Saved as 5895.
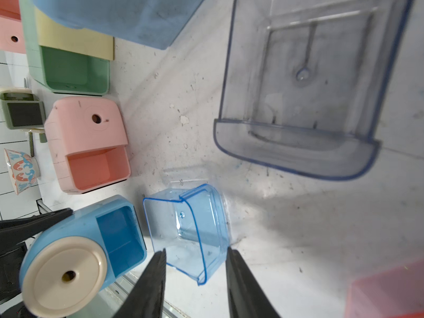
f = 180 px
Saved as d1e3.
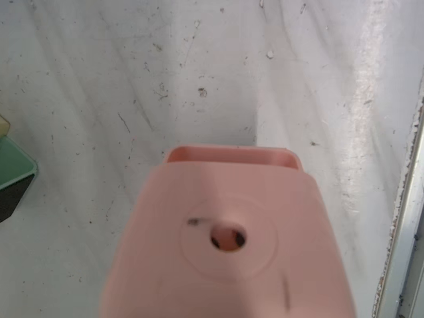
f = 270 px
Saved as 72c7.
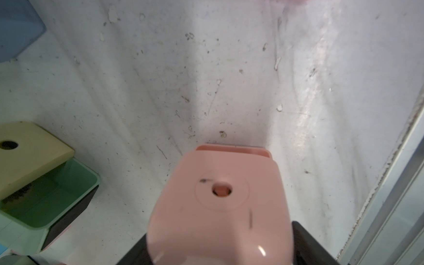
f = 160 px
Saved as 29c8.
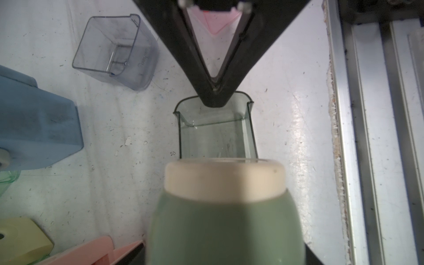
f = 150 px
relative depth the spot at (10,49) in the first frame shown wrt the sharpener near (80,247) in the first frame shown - 5 inches
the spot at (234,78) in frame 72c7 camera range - 4 inches
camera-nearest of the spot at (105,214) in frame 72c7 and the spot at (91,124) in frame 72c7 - the spot at (91,124) in frame 72c7
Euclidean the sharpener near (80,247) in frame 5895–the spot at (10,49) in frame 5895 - 14 inches
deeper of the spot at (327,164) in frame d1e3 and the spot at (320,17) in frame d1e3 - the spot at (327,164) in frame d1e3
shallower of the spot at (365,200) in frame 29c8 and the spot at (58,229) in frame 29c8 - the spot at (365,200) in frame 29c8
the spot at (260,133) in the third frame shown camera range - 4 inches
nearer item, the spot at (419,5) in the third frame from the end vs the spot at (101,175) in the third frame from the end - the spot at (419,5) in the third frame from the end
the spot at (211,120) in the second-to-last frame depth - 4 inches
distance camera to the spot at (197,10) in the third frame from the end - 5 inches
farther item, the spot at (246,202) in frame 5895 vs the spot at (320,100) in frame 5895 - the spot at (246,202) in frame 5895
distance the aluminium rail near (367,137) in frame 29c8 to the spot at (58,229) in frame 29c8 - 11 inches
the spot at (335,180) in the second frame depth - 6 inches
